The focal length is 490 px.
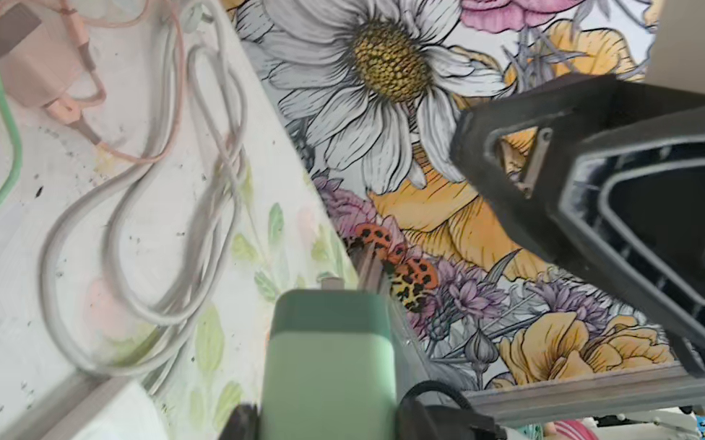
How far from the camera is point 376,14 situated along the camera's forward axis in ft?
1.81

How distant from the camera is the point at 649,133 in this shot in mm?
122

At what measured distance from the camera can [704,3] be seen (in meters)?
0.16

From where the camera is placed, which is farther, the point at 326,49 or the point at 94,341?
the point at 326,49

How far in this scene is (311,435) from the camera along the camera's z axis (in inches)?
3.55

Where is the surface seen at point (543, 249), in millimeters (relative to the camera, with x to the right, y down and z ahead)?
(65, 9, 172)

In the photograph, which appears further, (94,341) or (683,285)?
(94,341)

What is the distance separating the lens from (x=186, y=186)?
0.39 meters

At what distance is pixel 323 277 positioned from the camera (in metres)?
0.55

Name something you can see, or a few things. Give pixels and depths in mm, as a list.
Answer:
- plug [326, 415]: 92 mm

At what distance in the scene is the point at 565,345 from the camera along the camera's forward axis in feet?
2.37

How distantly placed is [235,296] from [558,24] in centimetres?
42.6

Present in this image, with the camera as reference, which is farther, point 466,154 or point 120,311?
point 120,311

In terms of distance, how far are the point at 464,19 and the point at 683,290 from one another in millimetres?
460

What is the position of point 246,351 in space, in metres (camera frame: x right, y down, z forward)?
(-0.087, 0.098, 0.406)

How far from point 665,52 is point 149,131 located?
1.081 ft

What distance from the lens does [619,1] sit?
49.9 centimetres
